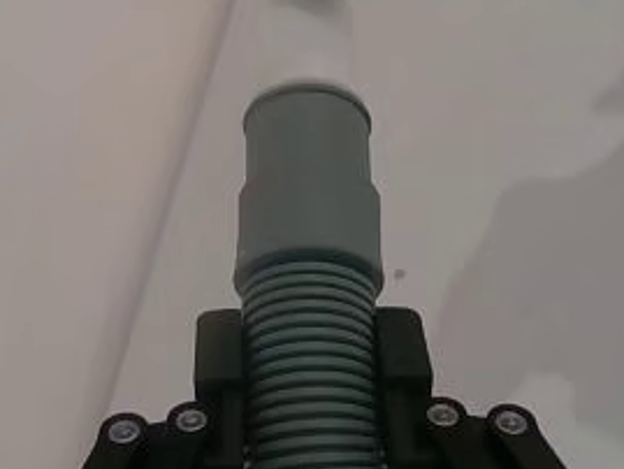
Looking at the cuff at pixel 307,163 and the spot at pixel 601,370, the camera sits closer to the cuff at pixel 307,163.
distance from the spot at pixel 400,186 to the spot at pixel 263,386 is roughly 9.6 inches
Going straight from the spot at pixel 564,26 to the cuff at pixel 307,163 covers 10.2 inches.
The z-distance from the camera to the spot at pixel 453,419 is 5.3 inches.
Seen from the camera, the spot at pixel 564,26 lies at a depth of 14.9 inches.
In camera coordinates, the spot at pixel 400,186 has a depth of 14.7 inches.
